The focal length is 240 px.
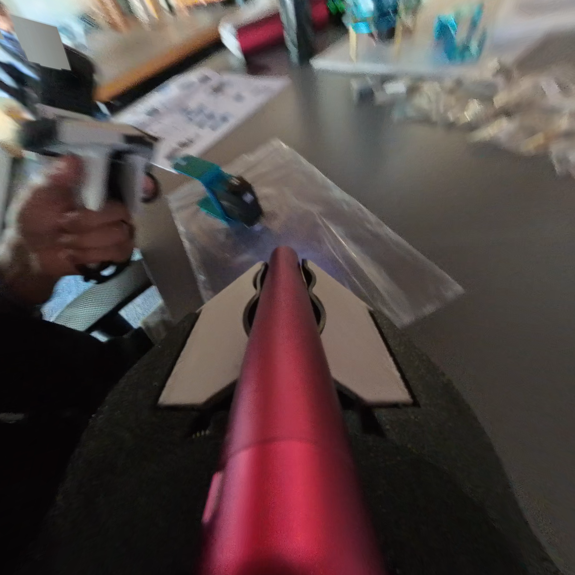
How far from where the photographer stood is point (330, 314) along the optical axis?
9.3 centimetres

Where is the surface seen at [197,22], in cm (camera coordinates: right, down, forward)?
(-39.3, -115.8, 105.3)

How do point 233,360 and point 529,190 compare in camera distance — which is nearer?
point 233,360

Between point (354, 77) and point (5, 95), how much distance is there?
299.4 cm

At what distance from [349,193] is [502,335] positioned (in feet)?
0.573

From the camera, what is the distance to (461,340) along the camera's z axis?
15.2 cm

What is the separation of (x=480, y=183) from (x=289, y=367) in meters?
0.257

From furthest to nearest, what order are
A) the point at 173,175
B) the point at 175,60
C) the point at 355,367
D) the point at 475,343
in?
1. the point at 175,60
2. the point at 173,175
3. the point at 475,343
4. the point at 355,367

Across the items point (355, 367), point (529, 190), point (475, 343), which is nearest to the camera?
point (355, 367)

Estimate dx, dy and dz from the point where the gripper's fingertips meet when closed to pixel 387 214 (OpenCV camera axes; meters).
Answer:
(0.093, -0.052, 0.068)

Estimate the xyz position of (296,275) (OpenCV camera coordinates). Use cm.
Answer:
(0.4, -0.5, 10.4)

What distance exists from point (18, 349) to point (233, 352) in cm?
27.8

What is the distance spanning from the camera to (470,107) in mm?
262

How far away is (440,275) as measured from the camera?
17.7 cm

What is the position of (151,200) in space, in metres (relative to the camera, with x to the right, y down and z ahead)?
(-0.136, -0.087, 0.242)

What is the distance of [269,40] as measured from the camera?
1.777ft

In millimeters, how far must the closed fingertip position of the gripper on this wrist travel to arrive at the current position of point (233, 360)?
88

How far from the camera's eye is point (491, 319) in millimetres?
153

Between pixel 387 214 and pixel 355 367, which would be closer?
pixel 355 367

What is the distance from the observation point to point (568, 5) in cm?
31.9

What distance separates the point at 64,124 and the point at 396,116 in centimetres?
33.0

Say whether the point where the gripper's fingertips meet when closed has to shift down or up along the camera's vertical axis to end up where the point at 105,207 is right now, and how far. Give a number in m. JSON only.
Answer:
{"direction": "up", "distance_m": 0.057}

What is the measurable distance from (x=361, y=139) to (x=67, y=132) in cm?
28.1

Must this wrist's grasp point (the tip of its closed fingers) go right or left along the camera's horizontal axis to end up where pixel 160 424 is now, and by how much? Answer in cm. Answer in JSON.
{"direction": "left", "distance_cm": 3.0}

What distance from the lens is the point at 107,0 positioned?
4221 millimetres

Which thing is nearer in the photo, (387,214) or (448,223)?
(448,223)

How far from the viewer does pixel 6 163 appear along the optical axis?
3151 millimetres
